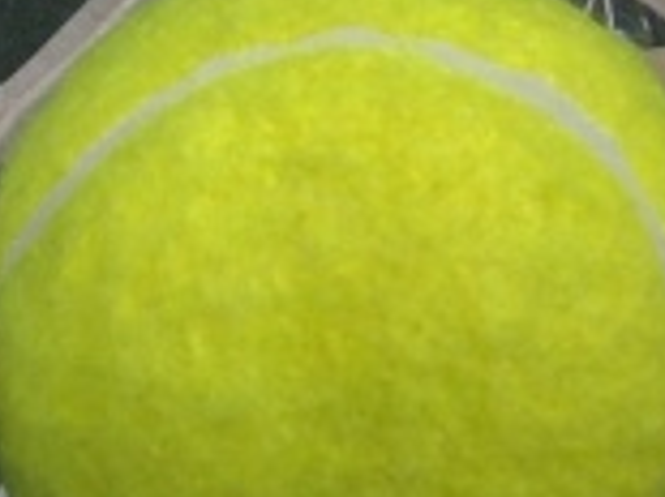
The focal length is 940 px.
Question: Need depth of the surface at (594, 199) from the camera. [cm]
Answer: approx. 6.6 centimeters

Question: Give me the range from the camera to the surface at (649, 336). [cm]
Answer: approx. 6.7 centimeters

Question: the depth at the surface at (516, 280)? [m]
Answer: approx. 0.064 meters

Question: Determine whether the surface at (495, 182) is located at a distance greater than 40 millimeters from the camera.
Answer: yes

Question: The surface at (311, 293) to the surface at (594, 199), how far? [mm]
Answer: approx. 21 millimeters

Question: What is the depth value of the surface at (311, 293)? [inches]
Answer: approx. 2.5 inches

